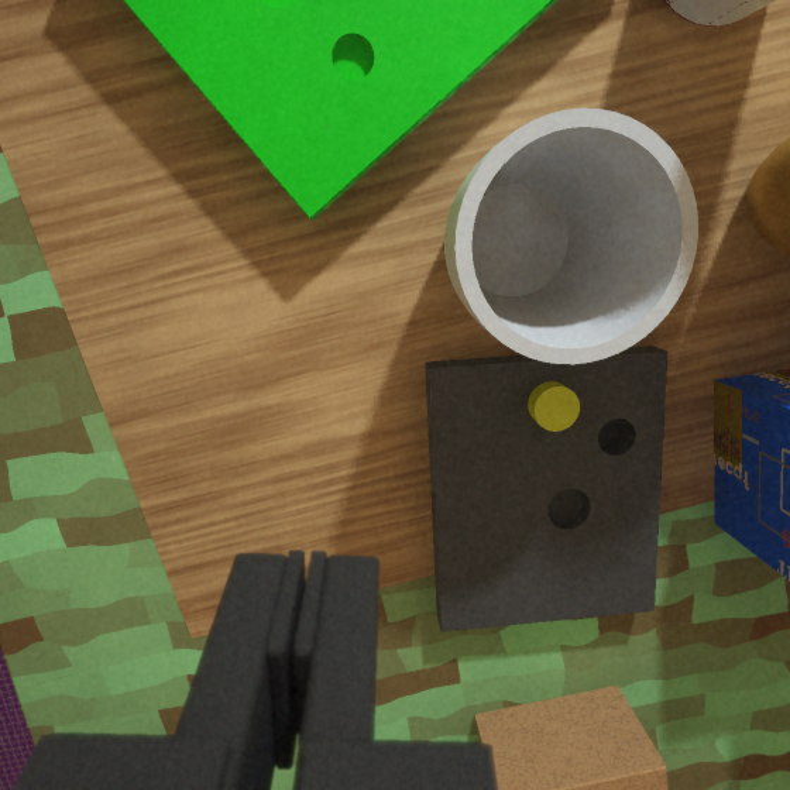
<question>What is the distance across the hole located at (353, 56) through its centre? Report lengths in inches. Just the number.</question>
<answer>0.6</answer>
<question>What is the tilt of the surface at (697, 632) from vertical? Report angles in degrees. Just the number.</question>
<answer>90</answer>
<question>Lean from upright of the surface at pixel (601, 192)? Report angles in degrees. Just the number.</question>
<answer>9</answer>
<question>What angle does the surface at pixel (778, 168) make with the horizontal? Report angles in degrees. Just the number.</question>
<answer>79</answer>
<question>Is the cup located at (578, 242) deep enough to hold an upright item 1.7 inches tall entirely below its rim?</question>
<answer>Yes</answer>
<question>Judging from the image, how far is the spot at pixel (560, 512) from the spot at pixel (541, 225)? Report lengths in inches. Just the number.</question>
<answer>5.0</answer>
